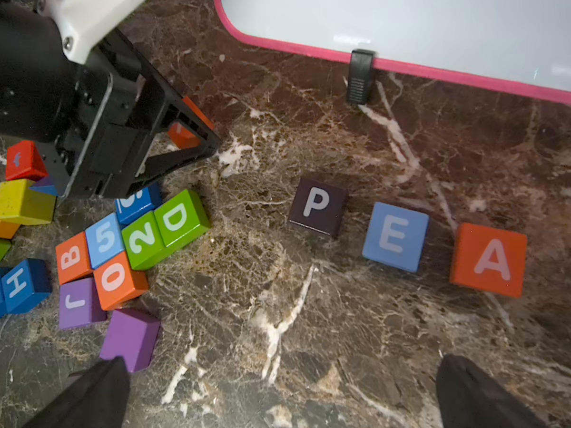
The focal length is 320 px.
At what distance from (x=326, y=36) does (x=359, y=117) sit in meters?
0.053

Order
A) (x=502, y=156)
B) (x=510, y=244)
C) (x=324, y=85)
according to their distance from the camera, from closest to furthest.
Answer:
(x=510, y=244) → (x=502, y=156) → (x=324, y=85)

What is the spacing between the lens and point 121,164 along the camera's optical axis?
165 millimetres

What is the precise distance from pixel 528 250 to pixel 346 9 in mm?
160

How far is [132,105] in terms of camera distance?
0.145 metres

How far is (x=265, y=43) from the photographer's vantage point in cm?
21.7

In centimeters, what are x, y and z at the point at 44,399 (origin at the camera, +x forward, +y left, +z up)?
(24.1, 18.0, -12.8)

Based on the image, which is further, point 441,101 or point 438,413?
point 441,101

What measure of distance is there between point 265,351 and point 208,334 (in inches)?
1.61

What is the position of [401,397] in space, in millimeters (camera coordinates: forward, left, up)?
(180, -62, -91)

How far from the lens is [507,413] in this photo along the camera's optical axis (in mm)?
73

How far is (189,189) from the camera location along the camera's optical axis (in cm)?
22.8

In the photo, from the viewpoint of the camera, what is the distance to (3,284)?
0.254 meters

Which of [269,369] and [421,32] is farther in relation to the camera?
[269,369]

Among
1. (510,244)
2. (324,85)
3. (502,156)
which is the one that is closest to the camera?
(510,244)

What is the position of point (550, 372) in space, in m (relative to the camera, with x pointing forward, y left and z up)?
(0.165, -0.129, -0.072)

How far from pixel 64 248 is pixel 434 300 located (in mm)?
262

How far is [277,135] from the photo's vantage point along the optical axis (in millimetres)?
230

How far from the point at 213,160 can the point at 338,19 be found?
12.4 centimetres

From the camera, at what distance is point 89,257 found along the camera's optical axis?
0.784 ft

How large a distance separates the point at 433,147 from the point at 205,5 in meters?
0.225

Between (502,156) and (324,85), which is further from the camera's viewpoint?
(324,85)

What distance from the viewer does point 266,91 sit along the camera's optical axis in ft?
0.788
